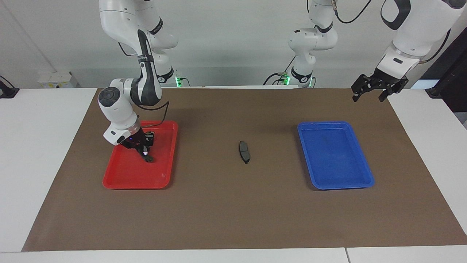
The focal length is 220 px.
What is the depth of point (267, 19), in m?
1.577
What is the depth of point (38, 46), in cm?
166.2
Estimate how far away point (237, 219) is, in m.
0.841
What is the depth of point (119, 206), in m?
0.858
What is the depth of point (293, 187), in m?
0.918
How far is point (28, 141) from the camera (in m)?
1.015
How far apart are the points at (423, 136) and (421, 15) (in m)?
0.825
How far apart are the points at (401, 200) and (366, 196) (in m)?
0.137
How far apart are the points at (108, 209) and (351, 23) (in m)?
1.891
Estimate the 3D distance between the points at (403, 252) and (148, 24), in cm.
135.7
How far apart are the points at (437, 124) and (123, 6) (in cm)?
150.0
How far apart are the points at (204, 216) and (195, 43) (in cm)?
132.1
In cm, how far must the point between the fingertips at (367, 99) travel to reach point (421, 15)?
29.9
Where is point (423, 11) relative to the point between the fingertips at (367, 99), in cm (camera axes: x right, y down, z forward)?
-3.1, -15.6, -26.1
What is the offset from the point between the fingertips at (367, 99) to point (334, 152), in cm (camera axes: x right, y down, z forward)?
0.5, 20.4, 25.7
